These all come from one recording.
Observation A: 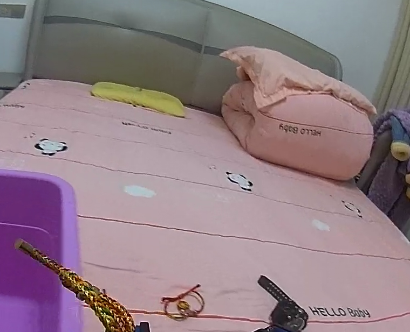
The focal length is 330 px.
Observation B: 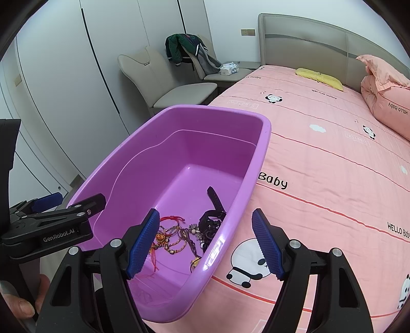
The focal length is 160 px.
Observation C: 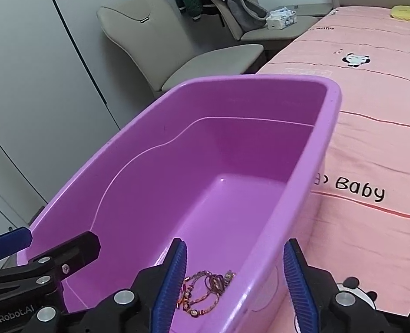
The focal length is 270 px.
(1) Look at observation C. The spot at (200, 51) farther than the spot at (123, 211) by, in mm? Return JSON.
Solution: {"result_mm": 1219}
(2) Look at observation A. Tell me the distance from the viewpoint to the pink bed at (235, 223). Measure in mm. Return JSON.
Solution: {"result_mm": 805}
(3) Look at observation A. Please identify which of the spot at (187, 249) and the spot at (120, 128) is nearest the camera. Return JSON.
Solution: {"result": "spot at (187, 249)"}
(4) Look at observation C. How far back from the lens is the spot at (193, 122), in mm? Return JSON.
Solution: {"result_mm": 431}
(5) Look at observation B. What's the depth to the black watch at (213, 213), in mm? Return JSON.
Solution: {"result_mm": 340}
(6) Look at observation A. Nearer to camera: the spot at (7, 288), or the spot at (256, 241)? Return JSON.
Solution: {"result": "spot at (7, 288)"}
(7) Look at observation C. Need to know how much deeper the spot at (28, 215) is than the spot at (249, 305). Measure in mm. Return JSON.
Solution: {"result_mm": 1355}
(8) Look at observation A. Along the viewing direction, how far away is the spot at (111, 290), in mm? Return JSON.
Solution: {"result_mm": 456}
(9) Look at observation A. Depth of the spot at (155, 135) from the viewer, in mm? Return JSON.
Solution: {"result_mm": 1262}
